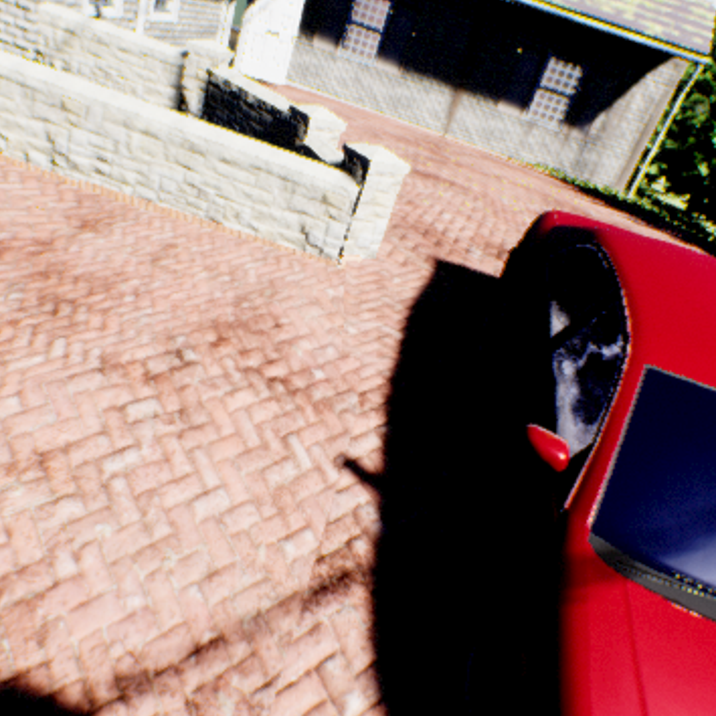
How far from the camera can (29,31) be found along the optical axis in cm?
795

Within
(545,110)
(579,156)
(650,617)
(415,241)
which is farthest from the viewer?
(545,110)

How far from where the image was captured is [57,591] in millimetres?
2980

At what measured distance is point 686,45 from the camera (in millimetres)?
14425

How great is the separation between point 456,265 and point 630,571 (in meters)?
4.30

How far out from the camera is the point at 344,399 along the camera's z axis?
183 inches

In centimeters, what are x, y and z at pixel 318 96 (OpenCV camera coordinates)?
(-108, -693, 1708)

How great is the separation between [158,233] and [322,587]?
11.6ft

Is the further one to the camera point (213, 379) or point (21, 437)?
point (213, 379)

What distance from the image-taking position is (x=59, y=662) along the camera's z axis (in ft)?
9.12

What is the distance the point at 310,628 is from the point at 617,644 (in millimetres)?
1491

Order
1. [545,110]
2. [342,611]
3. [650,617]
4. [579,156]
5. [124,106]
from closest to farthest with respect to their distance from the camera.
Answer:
[650,617] → [342,611] → [124,106] → [579,156] → [545,110]

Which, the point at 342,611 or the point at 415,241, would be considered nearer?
the point at 342,611

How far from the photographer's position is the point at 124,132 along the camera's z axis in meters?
5.72

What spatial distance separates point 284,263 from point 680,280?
3.15 m

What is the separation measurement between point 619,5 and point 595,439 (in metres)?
14.9

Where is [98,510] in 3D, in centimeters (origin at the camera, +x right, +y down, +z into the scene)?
(-137, 80, 334)

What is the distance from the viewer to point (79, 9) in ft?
28.6

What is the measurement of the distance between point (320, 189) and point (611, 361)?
3121 mm

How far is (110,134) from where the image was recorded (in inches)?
226

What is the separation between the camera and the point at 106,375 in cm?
398

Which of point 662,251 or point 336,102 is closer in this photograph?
point 662,251

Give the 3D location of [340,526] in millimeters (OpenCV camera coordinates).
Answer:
(-111, 1003, 3849)
